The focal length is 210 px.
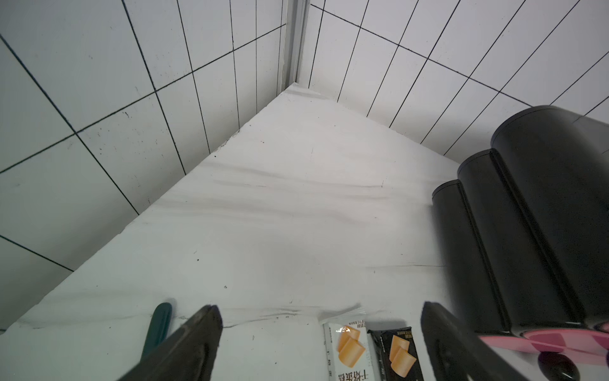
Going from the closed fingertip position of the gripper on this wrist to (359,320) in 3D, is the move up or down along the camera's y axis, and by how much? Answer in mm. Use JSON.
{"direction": "down", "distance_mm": 84}

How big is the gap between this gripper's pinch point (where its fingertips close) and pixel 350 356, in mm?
164

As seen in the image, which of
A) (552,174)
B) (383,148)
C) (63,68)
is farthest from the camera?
(383,148)

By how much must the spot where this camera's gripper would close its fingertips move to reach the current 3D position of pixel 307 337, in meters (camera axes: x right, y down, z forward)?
(-0.005, 0.093, 0.127)

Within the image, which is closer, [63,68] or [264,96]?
[63,68]

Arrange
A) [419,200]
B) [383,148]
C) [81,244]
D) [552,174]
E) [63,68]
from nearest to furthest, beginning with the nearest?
[63,68] < [552,174] < [81,244] < [419,200] < [383,148]

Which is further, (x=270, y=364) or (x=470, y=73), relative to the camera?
(x=470, y=73)

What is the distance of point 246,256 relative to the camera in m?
0.252

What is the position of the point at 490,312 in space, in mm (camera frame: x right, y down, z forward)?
(190, 121, 226)

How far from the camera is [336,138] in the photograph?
0.423 m

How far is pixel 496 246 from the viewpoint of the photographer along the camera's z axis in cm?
24.0

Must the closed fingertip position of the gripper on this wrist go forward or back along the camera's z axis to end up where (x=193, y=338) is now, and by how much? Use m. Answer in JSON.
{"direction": "back", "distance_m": 0.020}

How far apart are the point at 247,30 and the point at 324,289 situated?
1.284ft

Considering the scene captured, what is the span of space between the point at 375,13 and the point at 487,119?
281 mm

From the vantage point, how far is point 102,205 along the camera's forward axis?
0.258 meters

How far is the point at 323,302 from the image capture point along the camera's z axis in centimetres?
24.4

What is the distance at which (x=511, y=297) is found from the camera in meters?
0.210

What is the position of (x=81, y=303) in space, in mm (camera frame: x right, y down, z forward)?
(-211, 96, 194)

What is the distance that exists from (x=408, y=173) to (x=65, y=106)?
0.469m

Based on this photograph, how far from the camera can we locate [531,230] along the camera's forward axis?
0.223 metres

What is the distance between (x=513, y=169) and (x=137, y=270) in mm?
435

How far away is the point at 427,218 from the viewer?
353mm

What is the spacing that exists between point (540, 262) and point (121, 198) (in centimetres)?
47.6

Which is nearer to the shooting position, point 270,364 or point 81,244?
point 270,364

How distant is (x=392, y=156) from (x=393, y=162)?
0.018 metres

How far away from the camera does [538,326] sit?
186 mm

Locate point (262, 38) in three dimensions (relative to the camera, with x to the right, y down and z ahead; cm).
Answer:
(-9.1, -26.2, 39.2)
